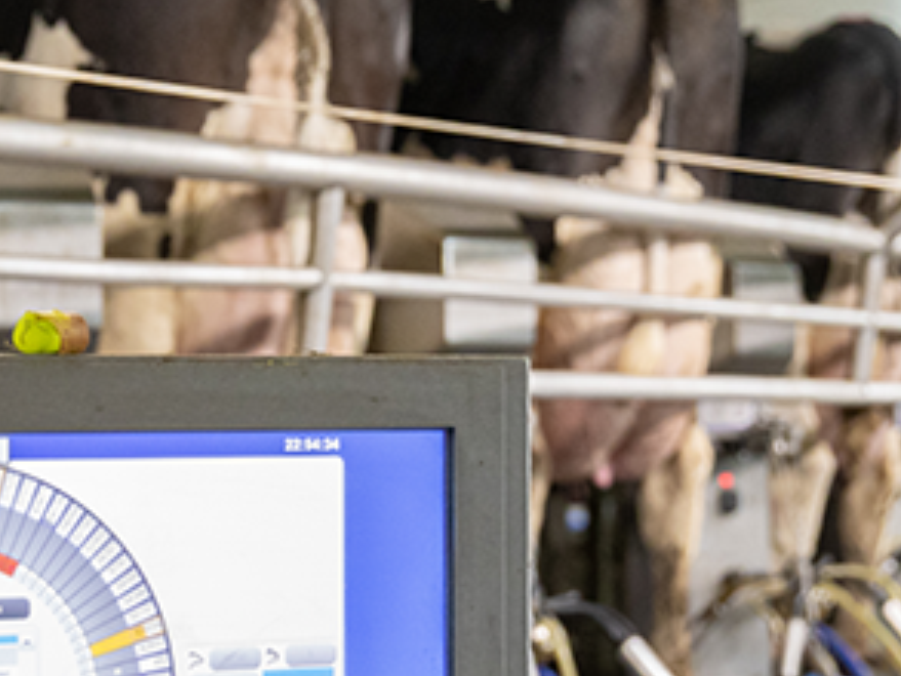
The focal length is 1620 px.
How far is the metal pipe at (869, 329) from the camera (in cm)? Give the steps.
Opposite edges: (877, 251), (862, 382)
Actual size ≈ 26.0 cm
Apparent size = √((877 − 862)² + (382 − 251)²) = 132 px
Distance from the camera = focal length × actual size ÷ apparent size = 1620 × 26.0 ÷ 132 = 319.1 cm
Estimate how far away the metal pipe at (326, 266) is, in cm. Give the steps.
Opposite edges: (330, 188), (313, 353)
Actual size ≈ 23.2 cm
Apparent size = √((330 − 313)² + (353 − 188)²) = 166 px
Distance from the camera = focal length × actual size ÷ apparent size = 1620 × 23.2 ÷ 166 = 226.4 cm
